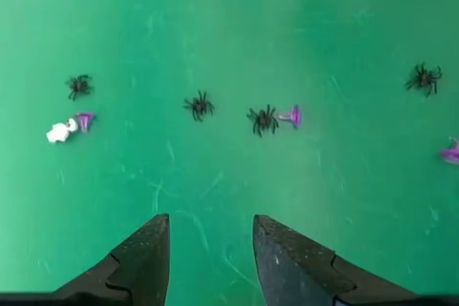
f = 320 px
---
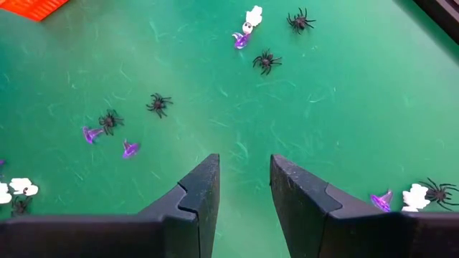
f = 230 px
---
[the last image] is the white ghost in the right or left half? right
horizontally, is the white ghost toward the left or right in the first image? left
